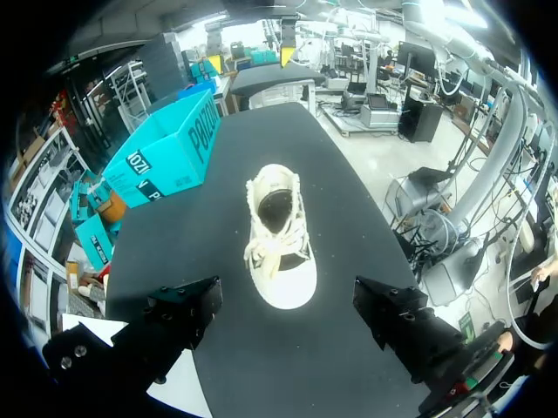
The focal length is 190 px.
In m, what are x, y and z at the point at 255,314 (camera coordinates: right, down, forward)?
(-0.046, 0.152, 0.248)

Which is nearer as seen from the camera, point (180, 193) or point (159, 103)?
point (180, 193)

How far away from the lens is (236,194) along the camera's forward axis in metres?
0.40

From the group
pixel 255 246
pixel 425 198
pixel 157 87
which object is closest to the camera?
pixel 255 246

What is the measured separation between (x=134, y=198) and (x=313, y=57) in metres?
3.63

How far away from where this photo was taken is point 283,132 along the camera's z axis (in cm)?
53.9

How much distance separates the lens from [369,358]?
0.19 m

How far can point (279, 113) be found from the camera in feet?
2.10

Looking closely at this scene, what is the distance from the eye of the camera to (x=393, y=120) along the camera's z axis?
1.64 meters

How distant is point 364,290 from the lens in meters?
0.09

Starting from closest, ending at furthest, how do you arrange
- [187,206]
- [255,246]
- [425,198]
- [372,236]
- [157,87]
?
[255,246] < [372,236] < [187,206] < [425,198] < [157,87]

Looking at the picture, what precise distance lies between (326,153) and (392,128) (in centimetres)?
191.2

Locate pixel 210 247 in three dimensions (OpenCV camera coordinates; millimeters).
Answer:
(-140, 62, 323)

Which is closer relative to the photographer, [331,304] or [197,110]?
[331,304]

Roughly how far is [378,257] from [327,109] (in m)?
2.33

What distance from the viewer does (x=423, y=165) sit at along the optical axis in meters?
1.45

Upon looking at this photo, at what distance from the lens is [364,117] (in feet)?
5.48

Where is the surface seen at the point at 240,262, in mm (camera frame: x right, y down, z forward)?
(-77, 82, 302)

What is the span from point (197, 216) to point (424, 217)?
1044 millimetres

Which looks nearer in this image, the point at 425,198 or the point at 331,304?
the point at 331,304

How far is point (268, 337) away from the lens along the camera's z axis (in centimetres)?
22.6

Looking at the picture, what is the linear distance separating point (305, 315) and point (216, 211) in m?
0.27

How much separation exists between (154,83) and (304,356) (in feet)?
6.58
